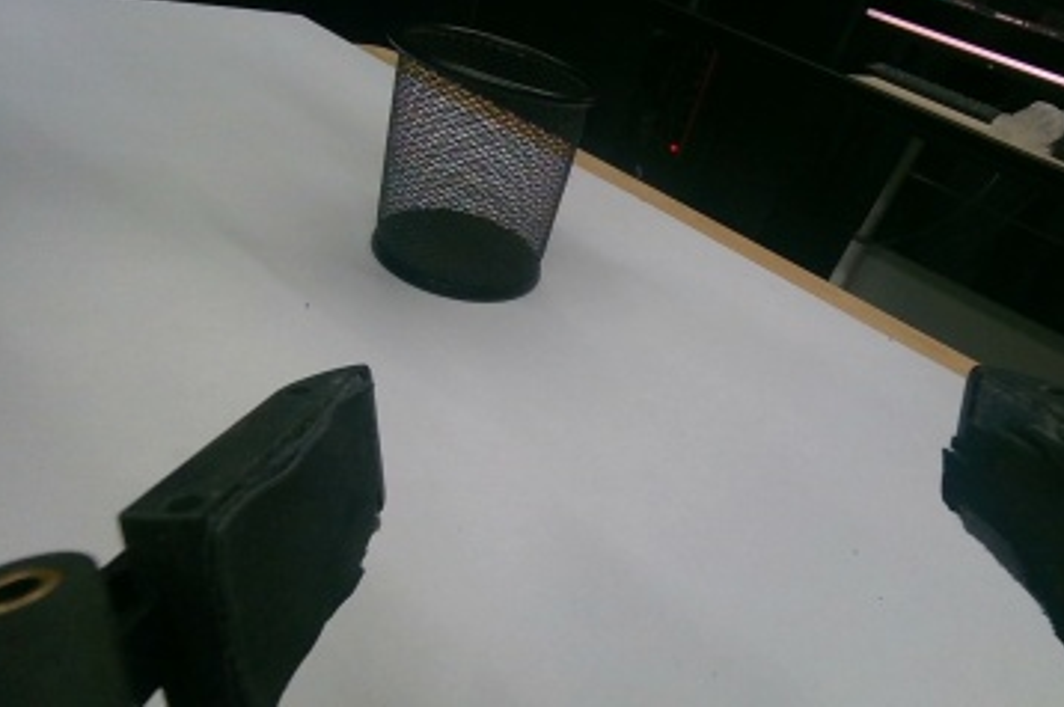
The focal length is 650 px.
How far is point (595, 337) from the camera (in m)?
0.30
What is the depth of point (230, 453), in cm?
6.6
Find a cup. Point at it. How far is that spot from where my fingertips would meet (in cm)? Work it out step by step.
Where the fingertips would meet: at (662, 388), depth ≈ 11.2 cm
Cup: at (474, 164), depth ≈ 26.0 cm
Forward = object depth − fingertip depth = 26.0 − 11.2 = 14.8 cm
Right of the fingertips ≈ -6.4 cm
Down from the fingertips ≈ -8.1 cm
Straight-line distance = √(forward² + right² + down²) = √(14.8² + (-6.4)² + (-8.1)²) = 18.0 cm
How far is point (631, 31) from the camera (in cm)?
152.5
